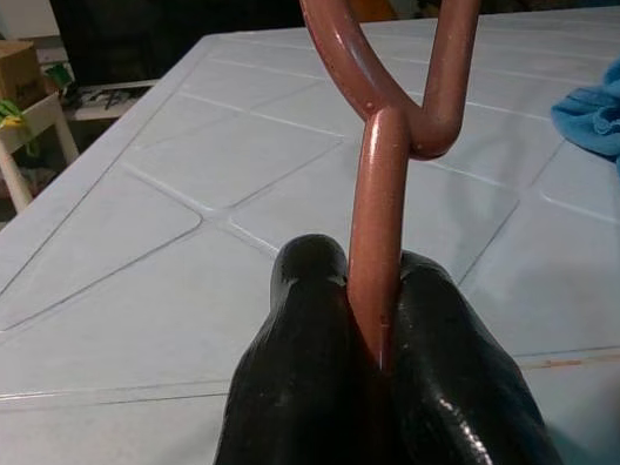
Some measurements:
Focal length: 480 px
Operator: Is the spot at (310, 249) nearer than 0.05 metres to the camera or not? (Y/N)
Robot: N
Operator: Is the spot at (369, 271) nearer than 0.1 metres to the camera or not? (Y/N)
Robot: Y
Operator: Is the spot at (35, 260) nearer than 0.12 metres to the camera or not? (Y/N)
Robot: N
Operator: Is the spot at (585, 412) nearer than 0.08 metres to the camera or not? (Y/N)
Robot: N
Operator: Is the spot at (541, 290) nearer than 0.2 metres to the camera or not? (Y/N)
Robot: Y
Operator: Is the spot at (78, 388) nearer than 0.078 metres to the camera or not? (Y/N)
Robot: N
